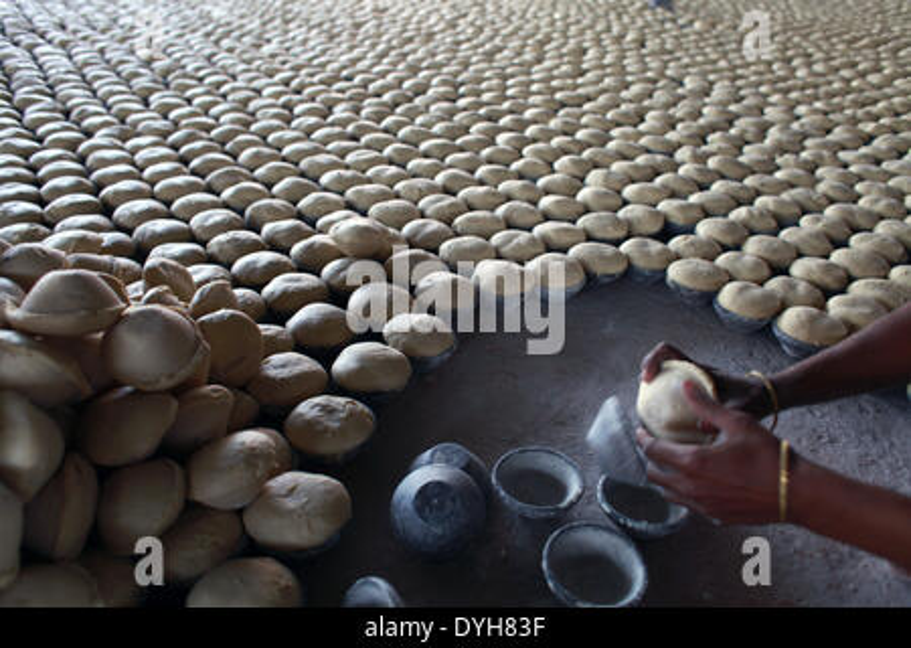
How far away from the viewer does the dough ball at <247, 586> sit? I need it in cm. ~70.1 centimetres
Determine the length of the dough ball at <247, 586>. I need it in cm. ~9.3 centimetres
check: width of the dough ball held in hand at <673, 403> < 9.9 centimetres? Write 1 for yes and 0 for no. 1
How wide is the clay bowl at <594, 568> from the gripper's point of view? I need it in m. ~0.104 metres
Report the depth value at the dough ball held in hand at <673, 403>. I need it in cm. ~74.1 centimetres
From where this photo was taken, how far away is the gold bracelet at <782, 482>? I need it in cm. ~64.4 centimetres
